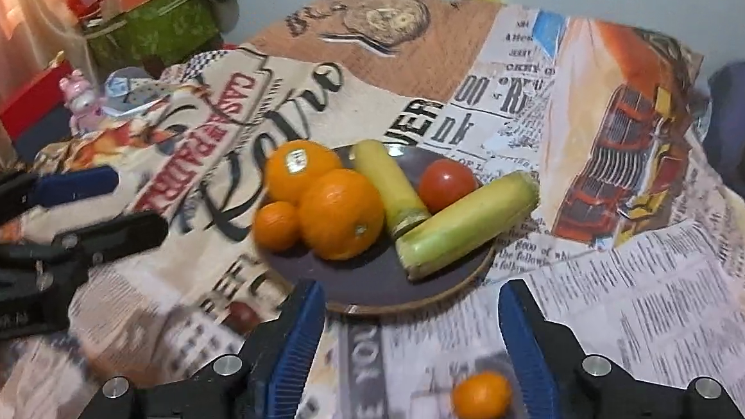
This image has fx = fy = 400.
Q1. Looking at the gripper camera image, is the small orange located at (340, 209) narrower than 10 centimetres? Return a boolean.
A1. True

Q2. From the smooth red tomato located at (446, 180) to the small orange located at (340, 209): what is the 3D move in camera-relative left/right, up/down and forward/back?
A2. 7.4 centimetres left, 2.0 centimetres down, 4.0 centimetres back

